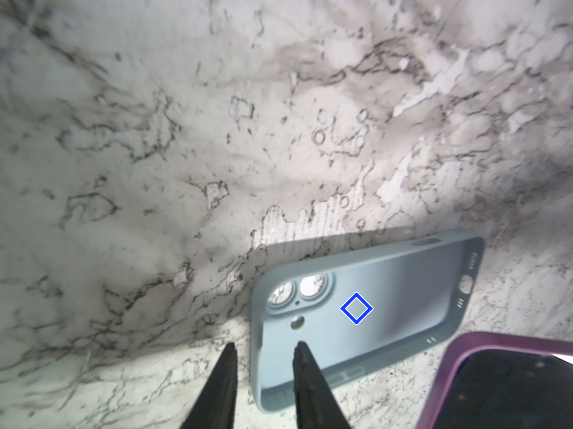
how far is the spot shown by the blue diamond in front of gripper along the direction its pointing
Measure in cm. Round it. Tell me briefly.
Close to 4 cm.
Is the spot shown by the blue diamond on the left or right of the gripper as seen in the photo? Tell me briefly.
Right, that's it.
